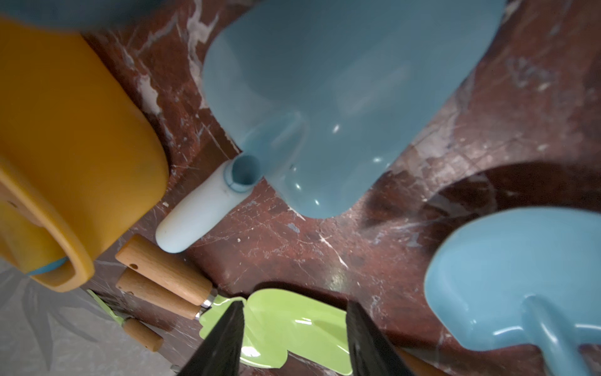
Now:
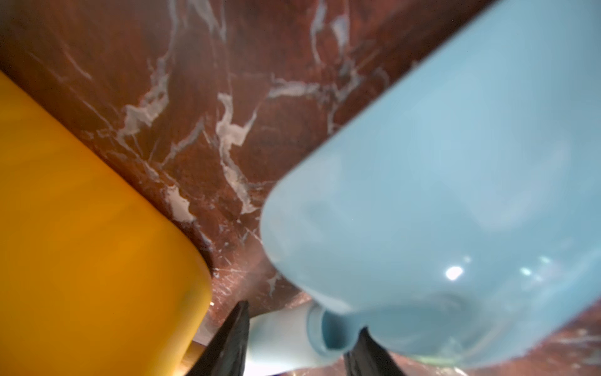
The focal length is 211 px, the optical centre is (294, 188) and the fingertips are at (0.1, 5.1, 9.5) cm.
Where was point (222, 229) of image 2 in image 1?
[182, 123]
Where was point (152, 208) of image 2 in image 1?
[124, 93]
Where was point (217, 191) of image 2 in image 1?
[182, 85]
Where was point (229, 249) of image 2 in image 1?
[187, 145]
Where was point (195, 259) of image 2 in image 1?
[156, 144]
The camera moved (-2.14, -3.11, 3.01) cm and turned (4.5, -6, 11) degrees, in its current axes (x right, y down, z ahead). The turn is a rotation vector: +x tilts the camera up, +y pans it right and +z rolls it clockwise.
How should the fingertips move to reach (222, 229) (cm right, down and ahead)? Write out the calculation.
Match in image 1: (182, 123)
Lens distortion: small, but non-square pixels can throw off triangulation
Depth by eye ≈ 9.9 cm
Right of the camera = (x − centre x) × depth ÷ focal length = (222 − 294) × 9.9 ÷ 211 = -3.4 cm
Down from the camera = (y − centre y) × depth ÷ focal length = (229 − 188) × 9.9 ÷ 211 = 1.9 cm
Offset = (right, down, depth) − fingertips = (-3.4, 1.9, 9.9) − (0.1, 5.1, 9.5) = (-3.5, -3.2, 0.4) cm
Would closing now pinch that exact spot? no
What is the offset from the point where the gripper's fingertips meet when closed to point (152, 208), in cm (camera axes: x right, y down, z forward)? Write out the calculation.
Match in image 1: (124, 93)
Lens distortion: small, but non-square pixels can throw off triangulation
Depth by eye ≈ 10.0 cm
Right of the camera = (x − centre x) × depth ÷ focal length = (152 − 294) × 10.0 ÷ 211 = -6.7 cm
Down from the camera = (y − centre y) × depth ÷ focal length = (208 − 188) × 10.0 ÷ 211 = 0.9 cm
Offset = (right, down, depth) − fingertips = (-6.7, 0.9, 10.0) − (0.1, 5.1, 9.5) = (-6.8, -4.2, 0.5) cm
Would closing now pinch that exact spot? no
